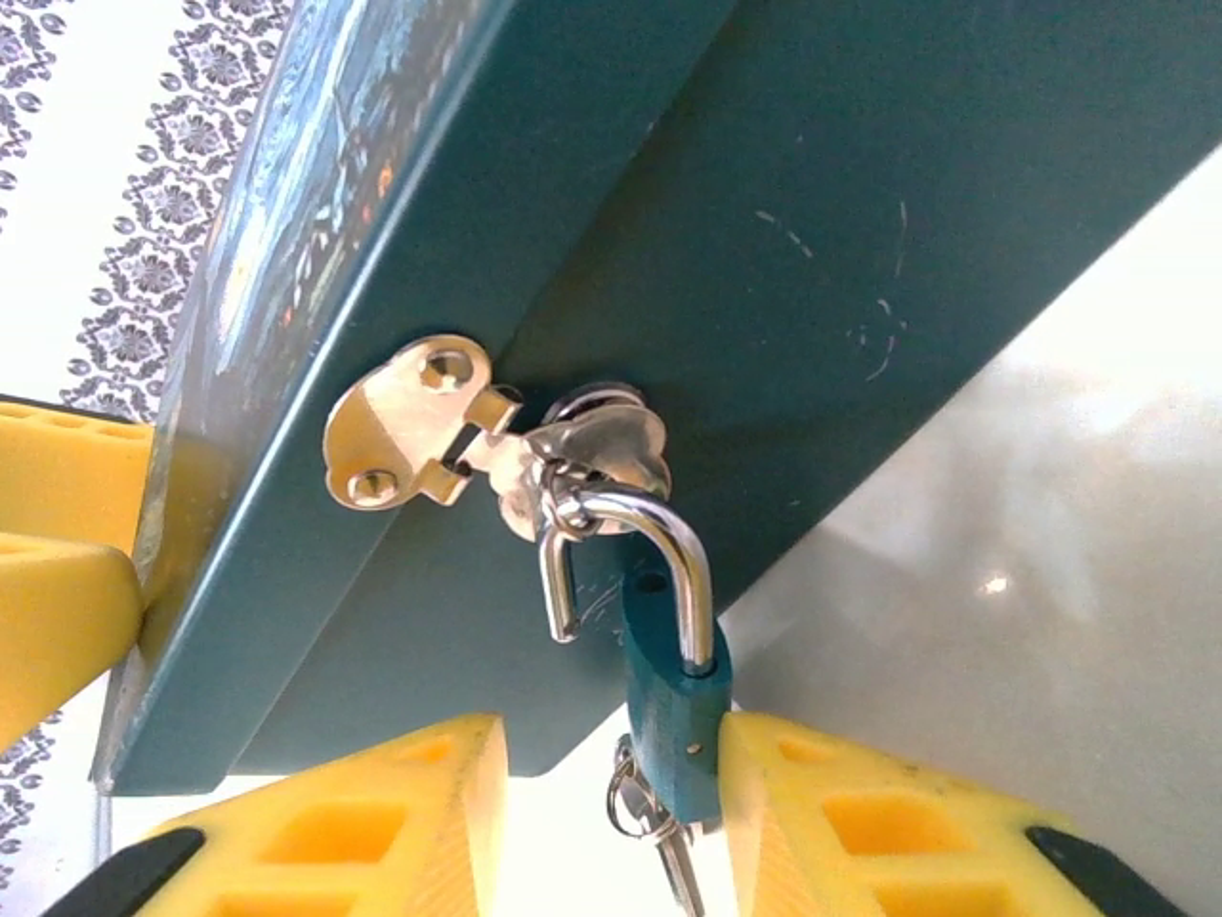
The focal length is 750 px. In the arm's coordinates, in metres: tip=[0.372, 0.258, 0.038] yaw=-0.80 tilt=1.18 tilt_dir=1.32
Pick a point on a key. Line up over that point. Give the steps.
Key: at (676, 862)
Going straight down, the gripper lands at: (655, 753)
Error right in the image ≈ -0.019 m, ignoring height (the point only appears right of the landing spot because of the viewpoint)
Error up in the image ≈ -0.014 m
Image right, in the arm's axes = (cos(yaw), sin(yaw)) = (cos(-0.80), sin(-0.80)) = (0.697, -0.717)
Image up, in the arm's axes = (-sin(yaw), cos(yaw)) = (0.717, 0.697)
Move = error right * image right + error up * image up = -0.019 * (0.697, -0.717) + (-0.014) * (0.717, 0.697) = (-0.023, 0.004) m
Goal = tip + move = (0.372, 0.258) + (-0.023, 0.004) = (0.349, 0.262) m
Distance to move = sqrt((-0.023)^2 + 0.004^2) = 0.023 m
Already lined up (within 0.02 m)? 0.023 >= 0.02, so no
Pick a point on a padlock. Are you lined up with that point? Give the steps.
Padlock: at (673, 717)
Going straight down, the gripper lands at: (655, 753)
Error right in the image ≈ 0.008 m
Error up in the image ≈ 0.004 m
Image right, in the arm's axes = (cos(yaw), sin(yaw)) = (cos(-0.80), sin(-0.80)) = (0.697, -0.717)
Image up, in the arm's axes = (-sin(yaw), cos(yaw)) = (0.717, 0.697)
Move = error right * image right + error up * image up = 0.008 * (0.697, -0.717) + 0.004 * (0.717, 0.697) = (0.008, -0.003) m
Goal = tip + move = (0.372, 0.258) + (0.008, -0.003) = (0.380, 0.255) m
Distance to move = sqrt(0.008^2 + (-0.003)^2) = 0.009 m
Lined up (within 0.02 m)? 0.009 < 0.02, so yes
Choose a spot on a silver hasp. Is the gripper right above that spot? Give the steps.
Silver hasp: at (401, 444)
Going straight down, the gripper lands at: (655, 753)
Error right in the image ≈ 0.012 m, ignoring height (the point only appears left of the landing spot because of the viewpoint)
Error up in the image ≈ 0.026 m
Image right, in the arm's axes = (cos(yaw), sin(yaw)) = (cos(-0.80), sin(-0.80)) = (0.697, -0.717)
Image up, in the arm's axes = (-sin(yaw), cos(yaw)) = (0.717, 0.697)
Move = error right * image right + error up * image up = 0.012 * (0.697, -0.717) + 0.026 * (0.717, 0.697) = (0.027, 0.010) m
Goal = tip + move = (0.372, 0.258) + (0.027, 0.010) = (0.399, 0.268) m
Distance to move = sqrt(0.027^2 + 0.010^2) = 0.029 m
Lined up (within 0.02 m)? 0.029 >= 0.02, so no
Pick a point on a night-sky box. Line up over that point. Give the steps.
Night-sky box: at (764, 249)
Going straight down, the gripper lands at: (655, 753)
Error right in the image ≈ 0.042 m
Error up in the image ≈ 0.044 m
Image right, in the arm's axes = (cos(yaw), sin(yaw)) = (cos(-0.80), sin(-0.80)) = (0.697, -0.717)
Image up, in the arm's axes = (-sin(yaw), cos(yaw)) = (0.717, 0.697)
Move = error right * image right + error up * image up = 0.042 * (0.697, -0.717) + 0.044 * (0.717, 0.697) = (0.061, 0.001) m
Goal = tip + move = (0.372, 0.258) + (0.061, 0.001) = (0.433, 0.259) m
Distance to move = sqrt(0.061^2 + 0.001^2) = 0.061 m
Already lined up (within 0.02 m)? 0.061 >= 0.02, so no
